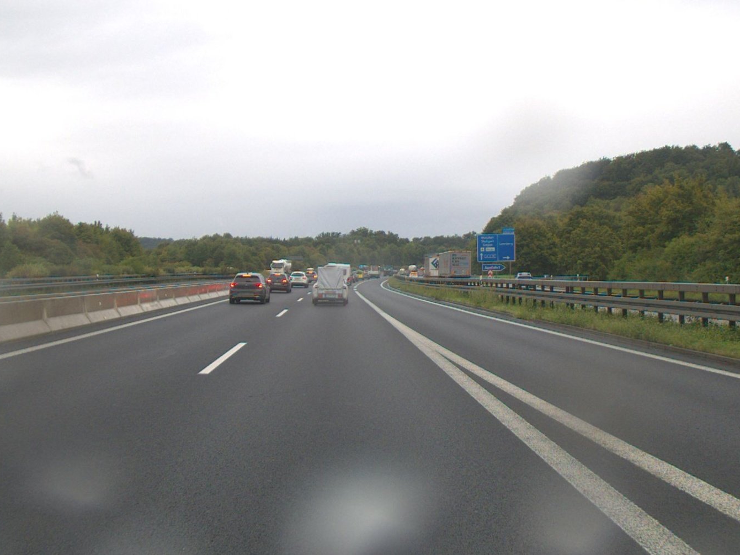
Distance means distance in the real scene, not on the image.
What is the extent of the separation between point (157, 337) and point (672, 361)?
11454 mm

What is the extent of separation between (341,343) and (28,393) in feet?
28.9

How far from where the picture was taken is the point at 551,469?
23.3 ft

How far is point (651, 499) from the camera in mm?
6203

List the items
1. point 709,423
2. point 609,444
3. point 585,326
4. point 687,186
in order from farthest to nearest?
point 687,186
point 585,326
point 709,423
point 609,444

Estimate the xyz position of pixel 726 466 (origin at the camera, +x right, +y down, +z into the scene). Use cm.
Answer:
(291, 147, 734)

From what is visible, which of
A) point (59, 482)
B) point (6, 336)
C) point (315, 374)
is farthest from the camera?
point (6, 336)

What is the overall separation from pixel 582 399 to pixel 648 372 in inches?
147

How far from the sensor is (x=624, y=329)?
903 inches

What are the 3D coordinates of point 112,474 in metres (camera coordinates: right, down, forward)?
(-1.96, 1.43, 6.73)

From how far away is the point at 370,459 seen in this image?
7.38 metres

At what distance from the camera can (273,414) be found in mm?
9722

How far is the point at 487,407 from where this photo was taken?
33.8ft

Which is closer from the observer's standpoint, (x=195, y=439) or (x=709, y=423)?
(x=195, y=439)

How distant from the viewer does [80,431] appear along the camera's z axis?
8476mm

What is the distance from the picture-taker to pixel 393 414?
32.1ft

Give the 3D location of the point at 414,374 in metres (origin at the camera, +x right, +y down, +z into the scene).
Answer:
(0.68, 1.41, 13.55)

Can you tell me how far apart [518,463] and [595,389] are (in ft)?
17.1

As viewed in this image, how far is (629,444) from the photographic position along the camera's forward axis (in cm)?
822

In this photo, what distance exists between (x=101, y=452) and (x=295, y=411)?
269 cm

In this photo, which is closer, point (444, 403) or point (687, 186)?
point (444, 403)

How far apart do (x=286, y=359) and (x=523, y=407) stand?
247 inches

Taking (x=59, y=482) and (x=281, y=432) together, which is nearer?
(x=59, y=482)
